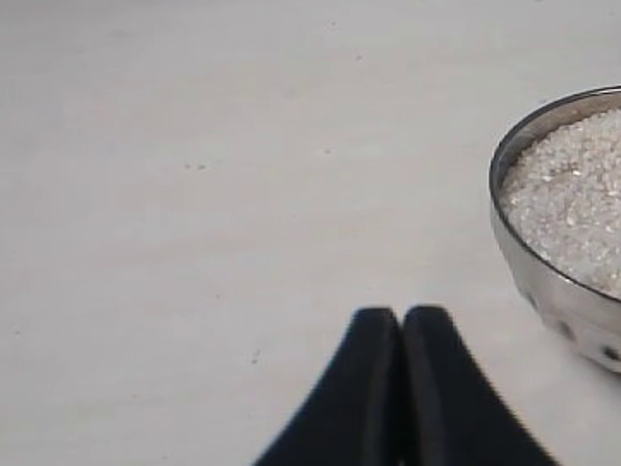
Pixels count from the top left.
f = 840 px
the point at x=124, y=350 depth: 367 mm
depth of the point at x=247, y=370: 349 mm
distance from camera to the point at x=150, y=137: 488 mm
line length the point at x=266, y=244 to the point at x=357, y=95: 135 mm
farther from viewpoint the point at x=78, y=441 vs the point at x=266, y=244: the point at x=266, y=244
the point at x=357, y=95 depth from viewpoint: 498 mm
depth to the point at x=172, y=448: 326 mm
